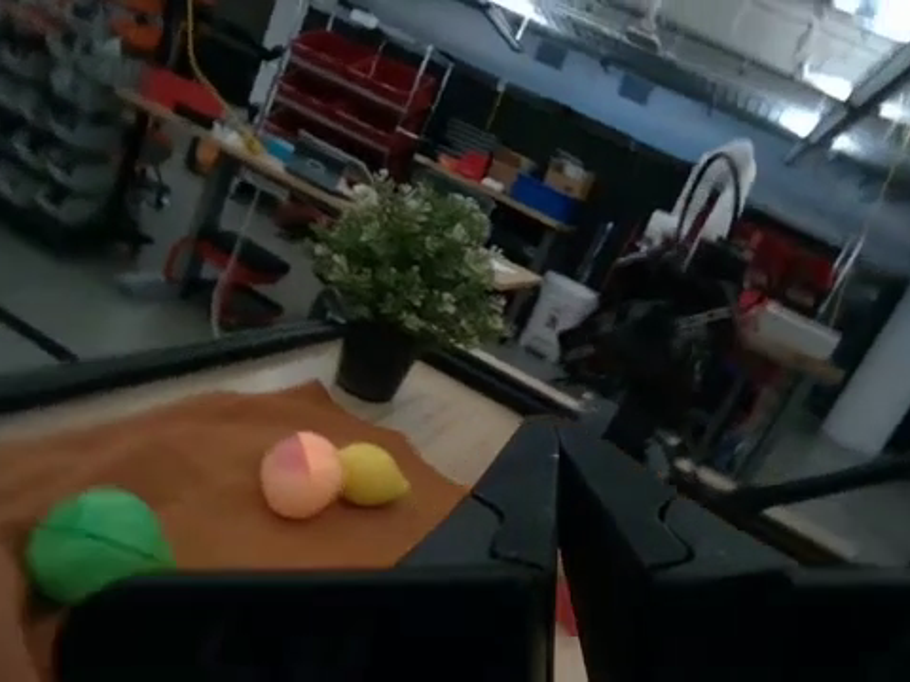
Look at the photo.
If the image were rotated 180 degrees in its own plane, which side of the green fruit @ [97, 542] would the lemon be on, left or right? Left
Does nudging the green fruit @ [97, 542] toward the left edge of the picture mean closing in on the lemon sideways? No
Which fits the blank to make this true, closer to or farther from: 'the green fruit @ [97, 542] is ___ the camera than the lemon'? Closer to
